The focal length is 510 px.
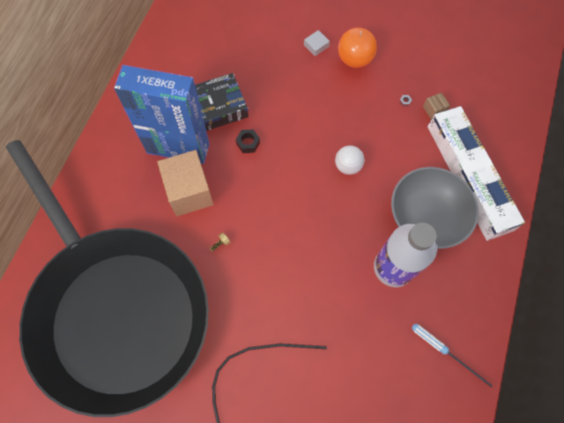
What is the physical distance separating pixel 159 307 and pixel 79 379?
135 millimetres

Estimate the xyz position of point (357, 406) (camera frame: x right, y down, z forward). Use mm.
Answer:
(98, 254, 668)

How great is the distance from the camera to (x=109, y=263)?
0.724 m

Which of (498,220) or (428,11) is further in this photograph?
(428,11)

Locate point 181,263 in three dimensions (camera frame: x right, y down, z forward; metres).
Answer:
(-0.138, 0.070, 0.700)

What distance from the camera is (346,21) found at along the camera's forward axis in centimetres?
88.2

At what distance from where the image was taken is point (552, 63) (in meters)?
0.860

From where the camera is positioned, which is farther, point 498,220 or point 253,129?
point 253,129

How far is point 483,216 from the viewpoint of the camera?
73.6 centimetres

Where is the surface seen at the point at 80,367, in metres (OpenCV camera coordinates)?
(-0.264, 0.205, 0.674)

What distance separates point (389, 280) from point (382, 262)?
0.117 feet

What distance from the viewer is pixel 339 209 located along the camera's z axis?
762 millimetres

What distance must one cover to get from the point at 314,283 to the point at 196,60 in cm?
41.7

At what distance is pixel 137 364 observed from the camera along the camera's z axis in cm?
67.7

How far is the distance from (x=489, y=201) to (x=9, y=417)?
27.73 inches

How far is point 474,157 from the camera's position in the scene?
75.4 centimetres

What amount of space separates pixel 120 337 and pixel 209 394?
5.59 inches

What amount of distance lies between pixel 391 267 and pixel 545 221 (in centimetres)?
62.3

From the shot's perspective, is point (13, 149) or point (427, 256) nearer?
point (427, 256)

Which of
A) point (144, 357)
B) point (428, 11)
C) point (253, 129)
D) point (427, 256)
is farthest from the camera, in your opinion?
point (428, 11)

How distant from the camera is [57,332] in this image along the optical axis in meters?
0.689

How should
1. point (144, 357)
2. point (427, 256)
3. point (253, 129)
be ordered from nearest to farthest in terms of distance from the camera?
1. point (427, 256)
2. point (144, 357)
3. point (253, 129)

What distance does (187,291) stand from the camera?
711mm
